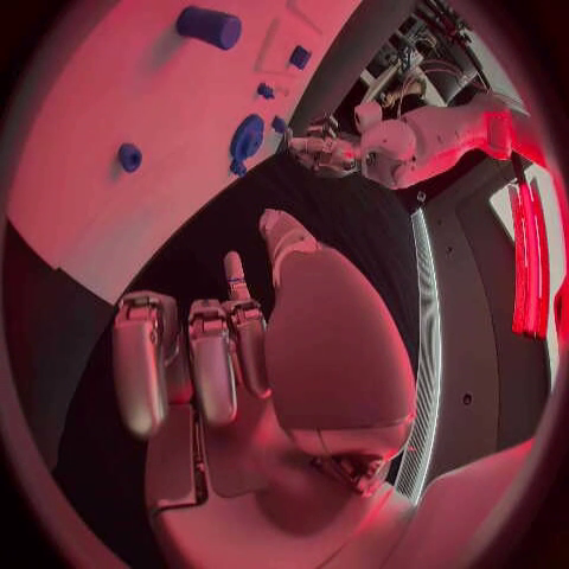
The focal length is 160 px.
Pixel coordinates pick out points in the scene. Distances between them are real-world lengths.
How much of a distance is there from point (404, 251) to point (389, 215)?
0.356 m

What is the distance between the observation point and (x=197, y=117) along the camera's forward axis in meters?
0.098

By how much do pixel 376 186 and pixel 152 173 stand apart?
200.8cm

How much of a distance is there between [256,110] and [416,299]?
175.6 centimetres

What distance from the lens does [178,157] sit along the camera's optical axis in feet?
0.373

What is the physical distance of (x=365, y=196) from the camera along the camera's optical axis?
1306 millimetres

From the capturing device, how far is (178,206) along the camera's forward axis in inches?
6.52

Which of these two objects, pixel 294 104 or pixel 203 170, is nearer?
pixel 203 170

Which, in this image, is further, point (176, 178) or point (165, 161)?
point (176, 178)

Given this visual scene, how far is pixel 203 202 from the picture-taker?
0.215m

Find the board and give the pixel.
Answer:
(107, 132)

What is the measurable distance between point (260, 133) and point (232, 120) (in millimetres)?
54

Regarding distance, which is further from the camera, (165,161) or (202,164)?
(202,164)

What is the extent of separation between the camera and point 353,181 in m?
1.289

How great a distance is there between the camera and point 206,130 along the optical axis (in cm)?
12.3

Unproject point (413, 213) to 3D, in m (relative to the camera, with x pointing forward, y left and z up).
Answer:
(1.812, -1.975, 0.839)

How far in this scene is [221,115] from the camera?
12.3 centimetres

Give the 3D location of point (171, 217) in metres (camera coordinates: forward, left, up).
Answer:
(0.165, 0.136, 0.066)
